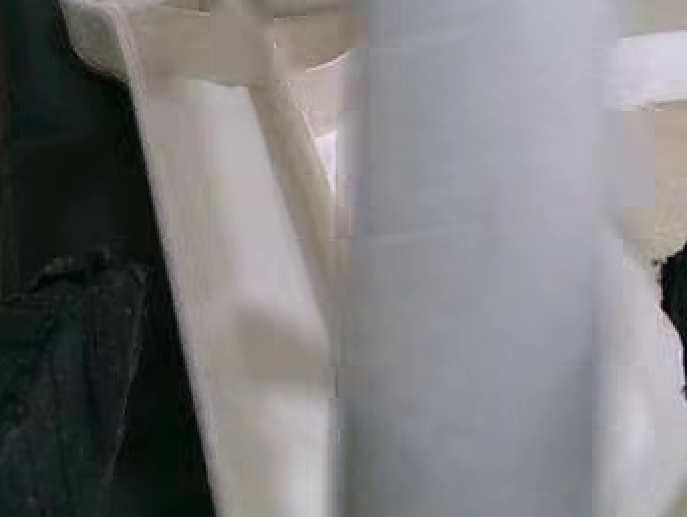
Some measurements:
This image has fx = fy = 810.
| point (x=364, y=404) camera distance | 9cm. |
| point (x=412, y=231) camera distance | 9cm. |
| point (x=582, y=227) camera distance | 9cm. |
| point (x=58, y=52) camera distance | 29cm. |
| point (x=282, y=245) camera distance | 22cm. |
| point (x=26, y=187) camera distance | 26cm. |
